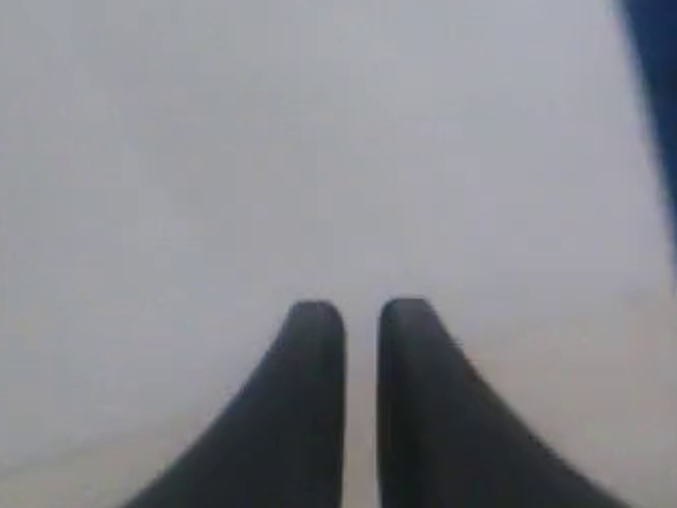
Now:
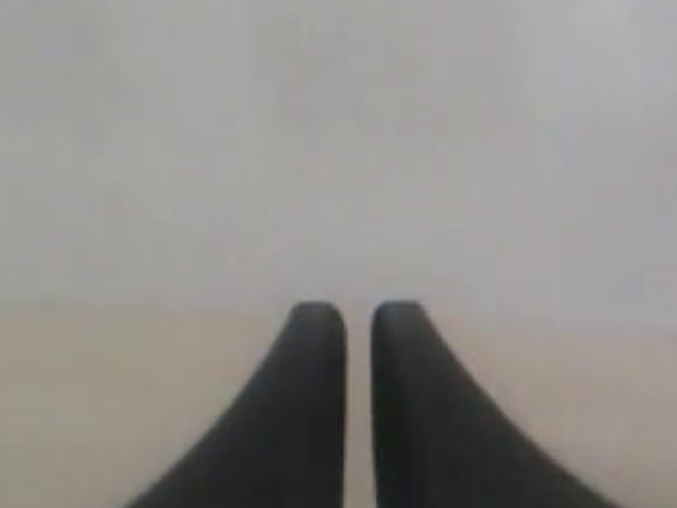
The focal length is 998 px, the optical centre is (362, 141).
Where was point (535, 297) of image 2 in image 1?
[447, 300]
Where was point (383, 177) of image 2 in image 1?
[258, 242]
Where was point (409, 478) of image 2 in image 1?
on the gripper
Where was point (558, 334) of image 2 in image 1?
[479, 329]
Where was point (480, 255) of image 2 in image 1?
[380, 280]
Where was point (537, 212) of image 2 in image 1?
[424, 221]
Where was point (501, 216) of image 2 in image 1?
[389, 237]
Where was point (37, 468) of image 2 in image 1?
out of view
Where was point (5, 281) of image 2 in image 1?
out of view
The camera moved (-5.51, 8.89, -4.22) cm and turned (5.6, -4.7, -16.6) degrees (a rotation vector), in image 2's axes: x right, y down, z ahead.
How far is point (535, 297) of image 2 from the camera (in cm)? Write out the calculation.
In image 1: (447, 300)
Lens distortion: small
Without the rotation = (447, 300) rotated by (-5.6, 4.7, 16.6) degrees = (467, 433)
Disparity in y = 433 - 297 = 136 px
Pixels from centre = 433 - 141 = 292 px
Depth = (focal length * move down - pixels from centre * move ahead) / disparity = (998 * 8.89 - 292 * (-4.22)) / 136 = (8872.22 - (-1232.24)) / 136 = 10104.46 / 136 = 74.3 cm
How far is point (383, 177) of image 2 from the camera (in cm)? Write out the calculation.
In image 1: (258, 242)
Lens distortion: small
Without the rotation = (258, 242) rotated by (-5.6, 4.7, 16.6) degrees = (300, 317)
Disparity in y = 317 - 177 = 140 px
Pixels from centre = 317 - 141 = 176 px
Depth = (focal length * move down - pixels from centre * move ahead) / disparity = (998 * 8.89 - 176 * (-4.22)) / 140 = (8872.22 - (-742.72)) / 140 = 9614.94 / 140 = 68.7 cm
